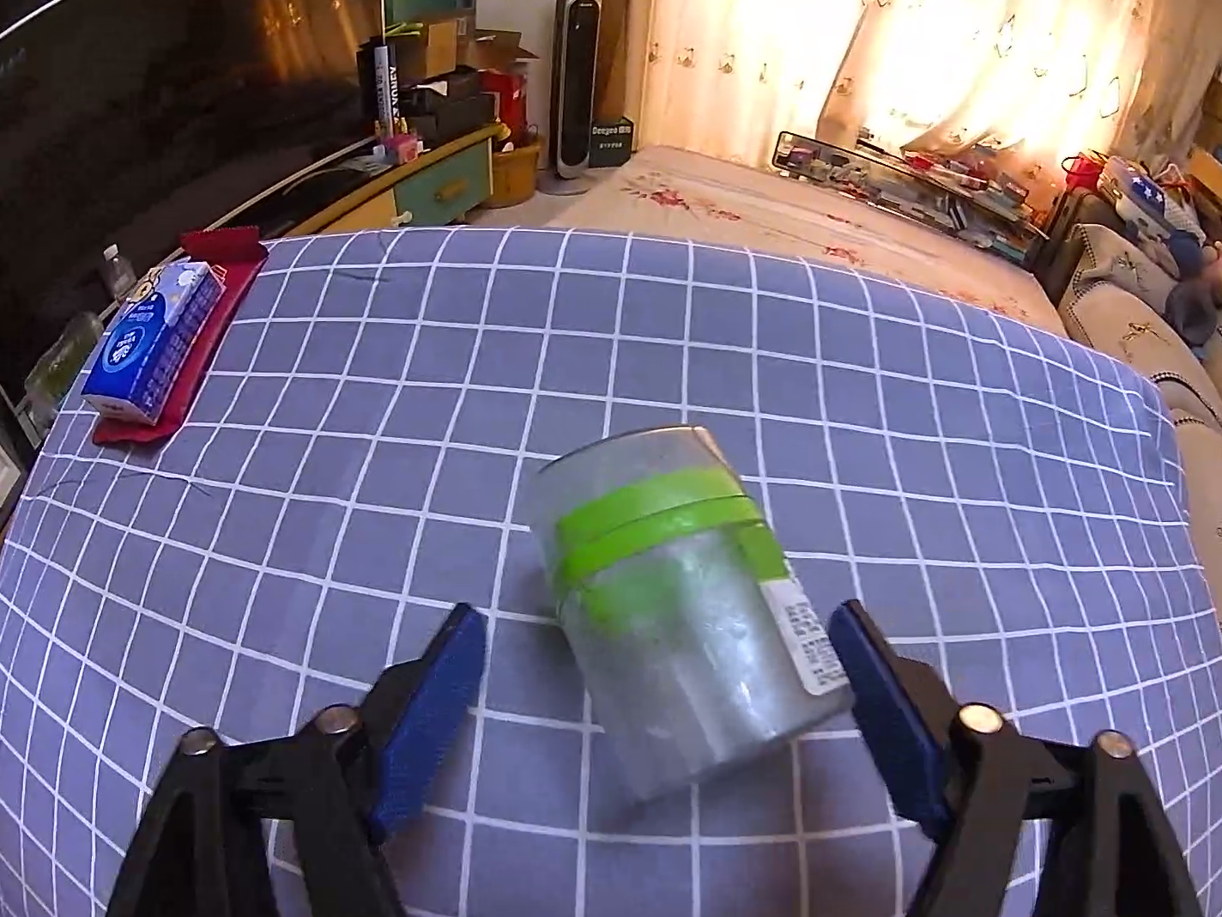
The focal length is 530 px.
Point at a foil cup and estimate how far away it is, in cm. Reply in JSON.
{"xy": [690, 608], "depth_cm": 8.7}
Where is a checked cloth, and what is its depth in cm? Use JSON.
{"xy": [312, 462], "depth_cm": 15.0}
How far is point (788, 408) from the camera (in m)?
0.183
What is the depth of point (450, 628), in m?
0.098
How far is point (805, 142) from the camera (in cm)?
192.9
